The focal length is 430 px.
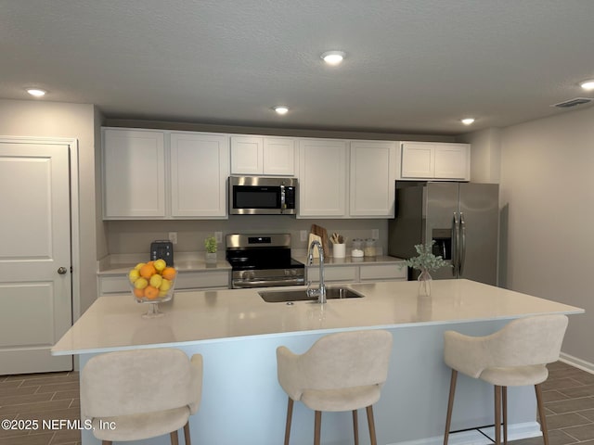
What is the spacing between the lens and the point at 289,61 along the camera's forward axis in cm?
267

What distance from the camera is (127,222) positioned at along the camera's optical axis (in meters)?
4.54

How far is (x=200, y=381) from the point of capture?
71.1 inches

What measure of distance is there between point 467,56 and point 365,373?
192 cm

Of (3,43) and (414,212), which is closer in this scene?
(3,43)

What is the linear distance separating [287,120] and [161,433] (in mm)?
3415

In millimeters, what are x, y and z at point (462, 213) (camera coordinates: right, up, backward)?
(1745, 93, -4527)

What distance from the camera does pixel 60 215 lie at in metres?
3.79

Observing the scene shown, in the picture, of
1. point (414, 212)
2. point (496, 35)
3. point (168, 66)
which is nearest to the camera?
point (496, 35)

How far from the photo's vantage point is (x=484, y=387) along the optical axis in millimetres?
2650

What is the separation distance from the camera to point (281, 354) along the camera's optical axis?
6.58ft

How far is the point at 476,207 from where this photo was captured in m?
4.59

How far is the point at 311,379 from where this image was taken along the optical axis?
1845 millimetres

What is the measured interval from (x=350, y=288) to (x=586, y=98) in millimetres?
2527

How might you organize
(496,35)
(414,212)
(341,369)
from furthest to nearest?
(414,212) → (496,35) → (341,369)

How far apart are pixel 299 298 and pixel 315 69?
1566 mm

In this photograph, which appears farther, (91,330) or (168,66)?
(168,66)

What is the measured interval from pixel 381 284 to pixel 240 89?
1.85 meters

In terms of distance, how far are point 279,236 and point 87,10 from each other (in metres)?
3.24

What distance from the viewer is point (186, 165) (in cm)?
432

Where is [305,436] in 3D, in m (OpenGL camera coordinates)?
(0.05, -1.17, -2.34)

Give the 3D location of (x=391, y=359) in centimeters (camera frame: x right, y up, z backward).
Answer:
(54, -78, -244)

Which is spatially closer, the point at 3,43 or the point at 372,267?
the point at 3,43
